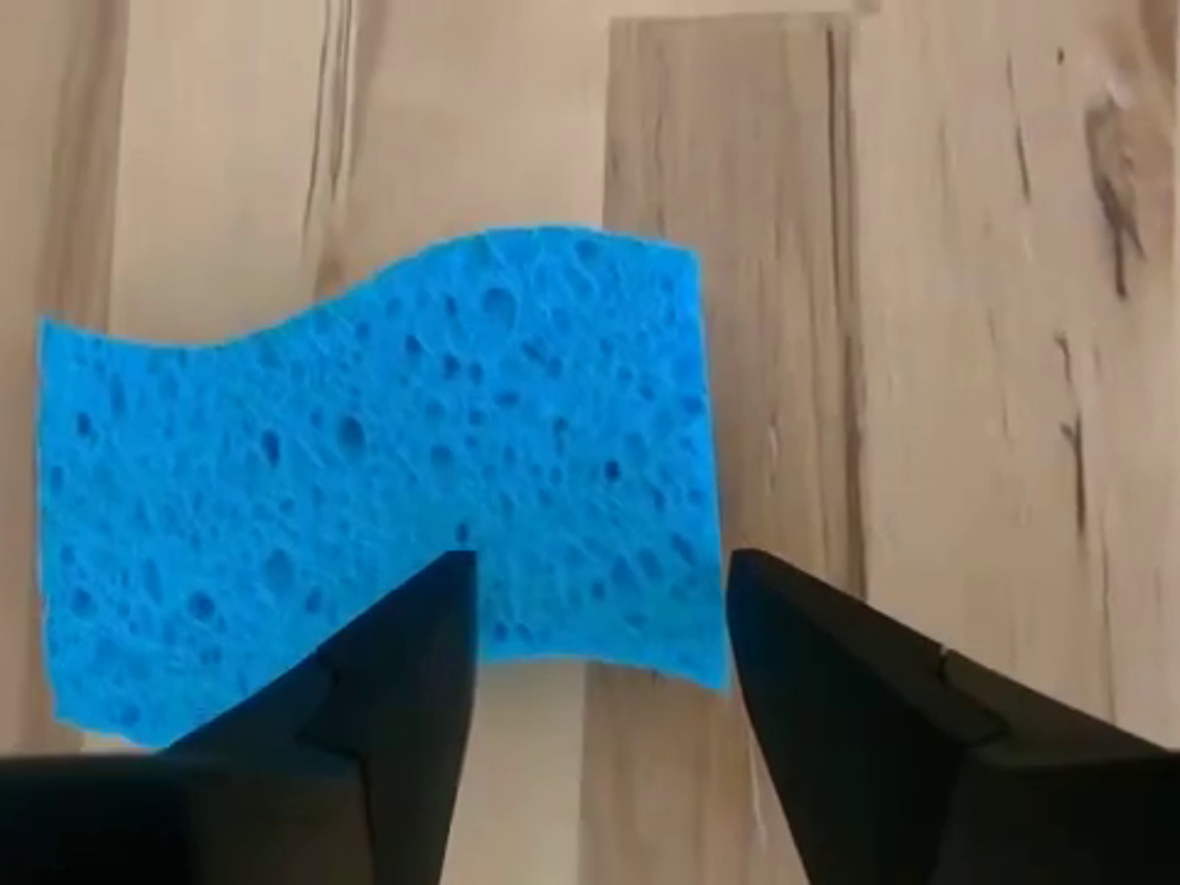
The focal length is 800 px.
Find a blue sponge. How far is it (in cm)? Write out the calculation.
Pixel: (382, 480)
Endpoints: (40, 517), (710, 449)
Span in pixels = sqrt((710 - 40)^2 + (517 - 449)^2) = 673 px
Real span: about 9.8 cm
Distance from the camera = focal length * real span / span in pixels = 800 * 9.8 / 673 = 11.6 cm
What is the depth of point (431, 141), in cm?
13.5
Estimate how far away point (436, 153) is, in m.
0.14
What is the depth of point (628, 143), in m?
0.13
